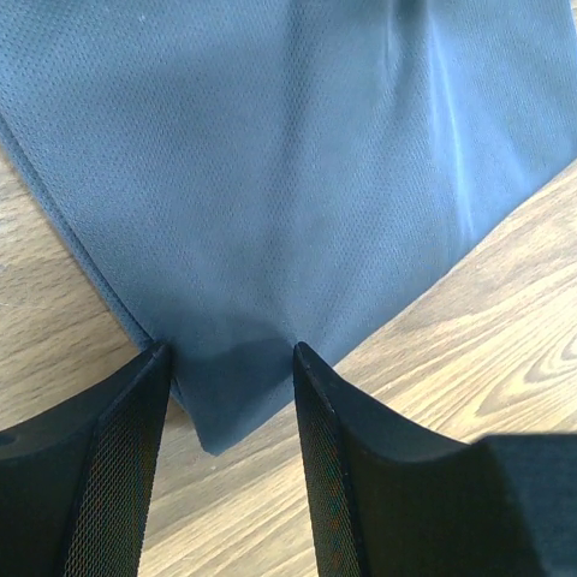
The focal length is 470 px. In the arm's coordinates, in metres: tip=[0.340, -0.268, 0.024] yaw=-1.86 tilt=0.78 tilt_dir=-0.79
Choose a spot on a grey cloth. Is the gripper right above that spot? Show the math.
Grey cloth: pixel (261, 173)
Where the gripper would land: (217, 346)
Gap right in the image ≈ 0.015 m
Gap up in the image ≈ 0.056 m
Image right, in the arm's axes = (cos(yaw), sin(yaw)) = (cos(-1.86), sin(-1.86)) = (-0.285, -0.958)
Image up, in the arm's axes = (-sin(yaw), cos(yaw)) = (0.958, -0.285)
Move = gap right × image right + gap up × image up = 0.015 × (-0.285, -0.958) + 0.056 × (0.958, -0.285) = (0.049, -0.030) m
Target = tip + move = (0.340, -0.268) + (0.049, -0.030) = (0.389, -0.298) m
Distance to move = √(0.049² + (-0.030)²) = 0.057 m
Lined up (within 0.02 m)? 0.057 ≥ 0.02, so no
